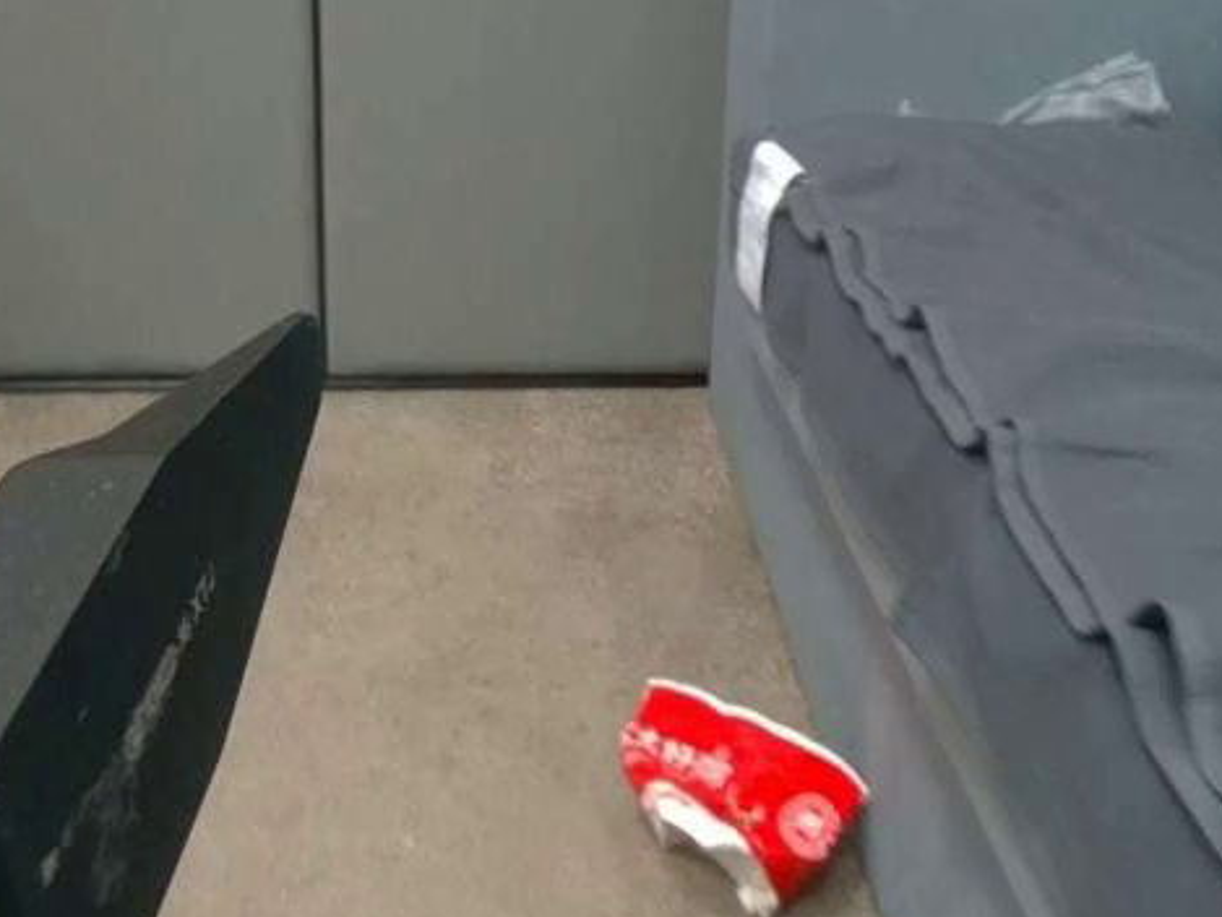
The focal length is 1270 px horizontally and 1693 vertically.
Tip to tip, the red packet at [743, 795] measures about 158 mm.
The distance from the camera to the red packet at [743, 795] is 853 mm.
